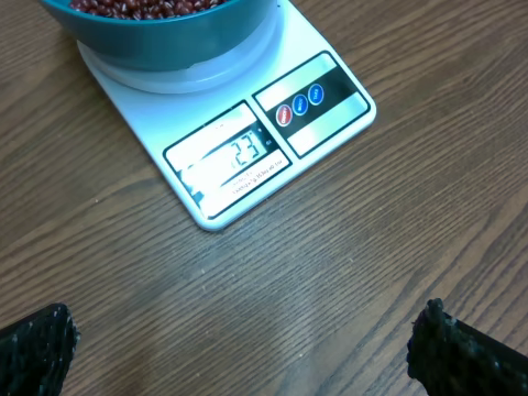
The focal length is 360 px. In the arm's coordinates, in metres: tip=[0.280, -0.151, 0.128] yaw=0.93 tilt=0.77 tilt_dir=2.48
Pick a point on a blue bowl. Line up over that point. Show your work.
Blue bowl: at (158, 44)
Where the gripper would land: (242, 319)
Error right in the picture ≈ -0.046 m
Error up in the picture ≈ 0.134 m
Picture right, in the arm's axes = (cos(yaw), sin(yaw)) = (cos(0.93), sin(0.93)) = (0.598, 0.802)
Picture up, in the arm's axes = (-sin(yaw), cos(yaw)) = (-0.802, 0.598)
Move = error right · picture right + error up · picture up = -0.046 · (0.598, 0.802) + 0.134 · (-0.802, 0.598) = (-0.135, 0.043) m
Target = tip + move = (0.280, -0.151) + (-0.135, 0.043) = (0.145, -0.108) m
Distance to move = √((-0.135)² + 0.043²) = 0.142 m
Lined up before the move (within 0.02 m)? 0.142 ≥ 0.02, so no
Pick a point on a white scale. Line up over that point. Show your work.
White scale: at (238, 120)
Where the gripper would land: (242, 319)
Error right in the picture ≈ -0.006 m
Error up in the picture ≈ 0.128 m
Picture right, in the arm's axes = (cos(yaw), sin(yaw)) = (cos(0.93), sin(0.93)) = (0.598, 0.802)
Picture up, in the arm's axes = (-sin(yaw), cos(yaw)) = (-0.802, 0.598)
Move = error right · picture right + error up · picture up = -0.006 · (0.598, 0.802) + 0.128 · (-0.802, 0.598) = (-0.106, 0.072) m
Target = tip + move = (0.280, -0.151) + (-0.106, 0.072) = (0.174, -0.079) m
Distance to move = √((-0.106)² + 0.072²) = 0.128 m
Lined up before the move (within 0.02 m)? 0.128 ≥ 0.02, so no
